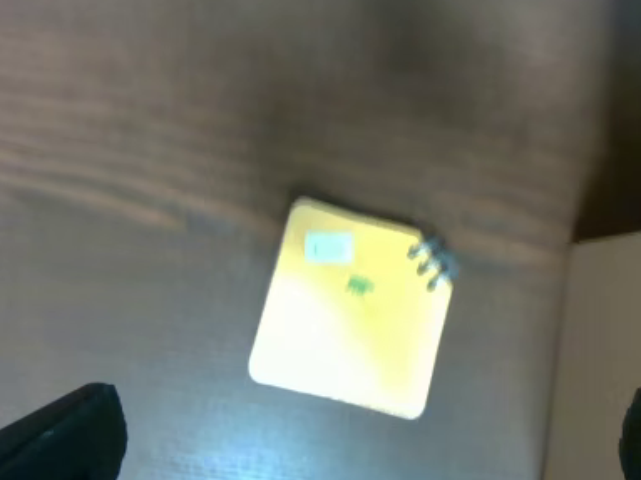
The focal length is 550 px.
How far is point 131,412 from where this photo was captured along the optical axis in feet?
0.833

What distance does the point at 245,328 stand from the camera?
0.844ft

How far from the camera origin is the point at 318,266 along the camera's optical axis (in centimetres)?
24.5

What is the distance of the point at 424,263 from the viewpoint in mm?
245

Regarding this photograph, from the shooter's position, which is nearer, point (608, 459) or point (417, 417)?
point (608, 459)

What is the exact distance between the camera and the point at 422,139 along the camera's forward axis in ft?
0.871

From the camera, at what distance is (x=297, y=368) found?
9.62 inches

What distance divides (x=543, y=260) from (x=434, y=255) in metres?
0.058

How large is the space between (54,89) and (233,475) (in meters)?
0.199

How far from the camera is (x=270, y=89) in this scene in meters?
0.267

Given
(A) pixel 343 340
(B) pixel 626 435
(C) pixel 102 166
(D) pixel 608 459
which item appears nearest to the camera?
(B) pixel 626 435

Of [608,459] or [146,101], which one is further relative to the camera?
[146,101]

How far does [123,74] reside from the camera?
0.877ft

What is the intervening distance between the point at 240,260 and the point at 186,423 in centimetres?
7.7

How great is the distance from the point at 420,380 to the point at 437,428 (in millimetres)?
30

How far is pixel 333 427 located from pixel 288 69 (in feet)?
0.567

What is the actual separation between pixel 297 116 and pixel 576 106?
0.143 metres

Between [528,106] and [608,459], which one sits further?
[528,106]

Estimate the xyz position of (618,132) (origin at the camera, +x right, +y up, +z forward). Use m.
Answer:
(0.154, 0.055, 0.266)

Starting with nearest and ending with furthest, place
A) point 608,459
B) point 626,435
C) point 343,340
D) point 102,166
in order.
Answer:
1. point 626,435
2. point 608,459
3. point 343,340
4. point 102,166

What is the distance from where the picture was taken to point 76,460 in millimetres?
86

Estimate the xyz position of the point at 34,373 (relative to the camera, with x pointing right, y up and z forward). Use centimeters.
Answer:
(-12.7, -6.0, 25.5)

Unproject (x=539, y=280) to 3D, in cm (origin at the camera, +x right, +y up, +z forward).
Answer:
(10.8, -2.0, 26.0)
